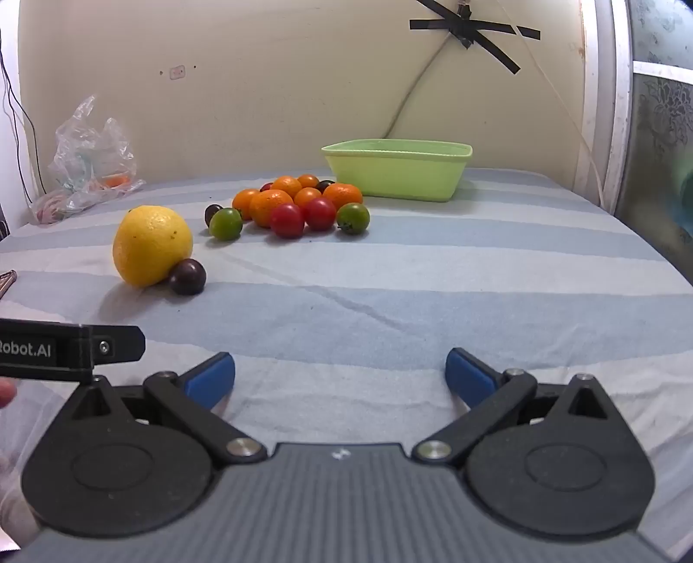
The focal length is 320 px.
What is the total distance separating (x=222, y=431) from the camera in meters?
0.062

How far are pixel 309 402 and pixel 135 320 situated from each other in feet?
0.444

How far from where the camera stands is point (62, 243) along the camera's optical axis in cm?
32.3

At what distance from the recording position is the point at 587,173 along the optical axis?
16.93 inches

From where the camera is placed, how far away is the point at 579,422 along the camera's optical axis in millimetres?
53

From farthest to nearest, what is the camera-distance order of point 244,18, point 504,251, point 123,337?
1. point 244,18
2. point 504,251
3. point 123,337

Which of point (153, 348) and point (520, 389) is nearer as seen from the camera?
point (520, 389)

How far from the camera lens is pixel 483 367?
4.04 inches

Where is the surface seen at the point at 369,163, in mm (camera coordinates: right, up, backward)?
(32, 122, -322)

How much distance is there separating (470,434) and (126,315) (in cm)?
21.9

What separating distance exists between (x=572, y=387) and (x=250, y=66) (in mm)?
573

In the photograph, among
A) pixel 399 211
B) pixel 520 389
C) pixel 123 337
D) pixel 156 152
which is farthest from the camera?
pixel 156 152

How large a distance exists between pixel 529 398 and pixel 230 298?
0.177 meters

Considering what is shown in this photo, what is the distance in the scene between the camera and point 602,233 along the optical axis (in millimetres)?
255

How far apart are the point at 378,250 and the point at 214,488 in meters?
0.211

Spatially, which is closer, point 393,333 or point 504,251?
point 393,333

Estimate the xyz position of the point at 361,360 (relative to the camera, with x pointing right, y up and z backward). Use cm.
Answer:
(1.1, -3.9, -15.3)

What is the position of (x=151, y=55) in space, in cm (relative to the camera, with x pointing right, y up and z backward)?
(-35.1, 42.1, -41.7)

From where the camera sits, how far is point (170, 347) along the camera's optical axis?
165mm

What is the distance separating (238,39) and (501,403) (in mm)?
588

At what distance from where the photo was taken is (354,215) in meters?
0.255

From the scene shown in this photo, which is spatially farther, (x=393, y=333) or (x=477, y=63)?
(x=477, y=63)

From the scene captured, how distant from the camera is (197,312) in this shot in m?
0.190
